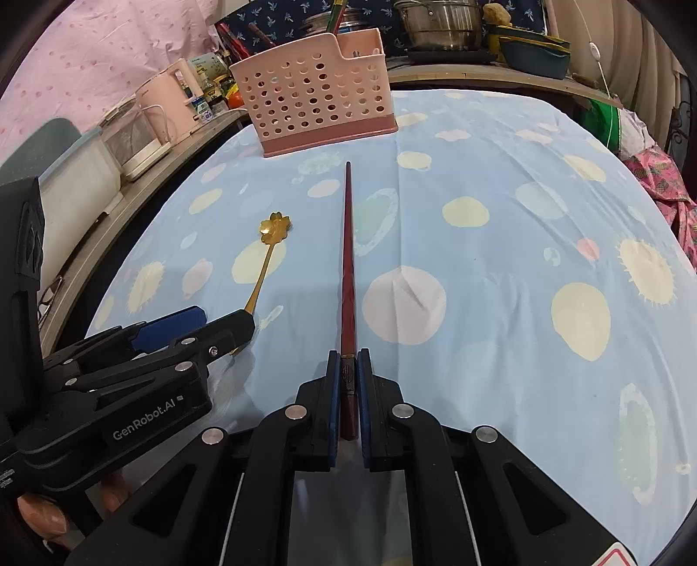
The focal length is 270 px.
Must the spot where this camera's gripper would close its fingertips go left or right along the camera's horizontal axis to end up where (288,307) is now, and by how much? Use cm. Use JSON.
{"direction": "left", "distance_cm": 3.8}

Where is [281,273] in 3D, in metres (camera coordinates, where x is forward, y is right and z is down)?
(0.178, -0.047, -0.013)

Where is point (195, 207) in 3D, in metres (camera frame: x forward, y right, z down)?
(0.291, -0.197, -0.109)

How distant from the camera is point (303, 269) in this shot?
0.175 m

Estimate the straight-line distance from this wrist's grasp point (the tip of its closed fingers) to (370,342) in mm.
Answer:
15

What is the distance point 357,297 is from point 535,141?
28.1 centimetres

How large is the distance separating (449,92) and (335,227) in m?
0.431

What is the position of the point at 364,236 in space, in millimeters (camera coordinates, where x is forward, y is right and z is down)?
(180, 10, -38)

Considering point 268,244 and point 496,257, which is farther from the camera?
point 268,244

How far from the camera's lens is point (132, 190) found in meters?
0.396

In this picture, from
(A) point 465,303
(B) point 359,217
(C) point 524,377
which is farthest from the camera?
(B) point 359,217

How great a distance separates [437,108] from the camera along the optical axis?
1.053ft

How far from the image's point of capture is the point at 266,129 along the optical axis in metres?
0.291

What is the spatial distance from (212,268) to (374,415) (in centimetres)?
18.6

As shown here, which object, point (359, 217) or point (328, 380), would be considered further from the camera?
point (359, 217)

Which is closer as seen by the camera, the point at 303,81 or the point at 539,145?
the point at 539,145

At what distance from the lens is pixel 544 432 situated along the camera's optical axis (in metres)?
0.083

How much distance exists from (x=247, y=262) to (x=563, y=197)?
259mm

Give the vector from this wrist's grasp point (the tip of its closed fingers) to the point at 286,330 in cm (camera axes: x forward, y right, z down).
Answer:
(2.0, -3.7, -1.5)

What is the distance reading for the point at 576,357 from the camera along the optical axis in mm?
97

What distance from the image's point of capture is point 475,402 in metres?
0.103

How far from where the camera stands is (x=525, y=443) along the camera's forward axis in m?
0.084

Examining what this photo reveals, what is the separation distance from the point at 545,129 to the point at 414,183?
247mm

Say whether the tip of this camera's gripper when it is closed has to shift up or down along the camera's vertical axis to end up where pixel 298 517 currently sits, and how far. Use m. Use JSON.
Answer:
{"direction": "down", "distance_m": 0.063}

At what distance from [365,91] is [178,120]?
0.622 m

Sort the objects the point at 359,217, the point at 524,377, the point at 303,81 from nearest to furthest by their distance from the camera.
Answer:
the point at 524,377, the point at 359,217, the point at 303,81

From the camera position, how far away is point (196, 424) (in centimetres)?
12.4
